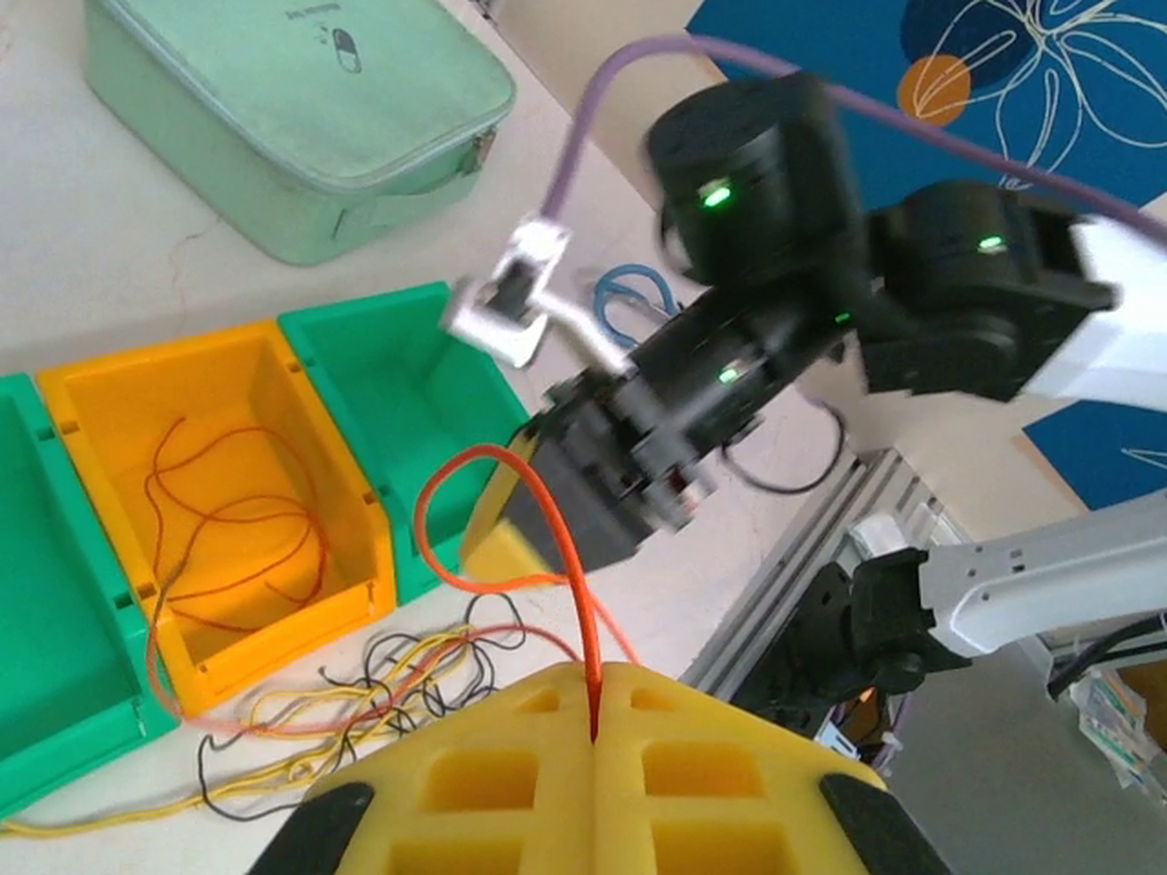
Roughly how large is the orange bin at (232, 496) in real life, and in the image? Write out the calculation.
Actual span ≈ 18.0 cm
Opposite edges: (163, 344), (303, 654)
Span in the image = √((303 − 163)² + (654 − 344)²) = 340 px
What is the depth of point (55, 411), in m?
0.336
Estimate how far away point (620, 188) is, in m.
0.789
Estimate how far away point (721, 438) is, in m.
0.304
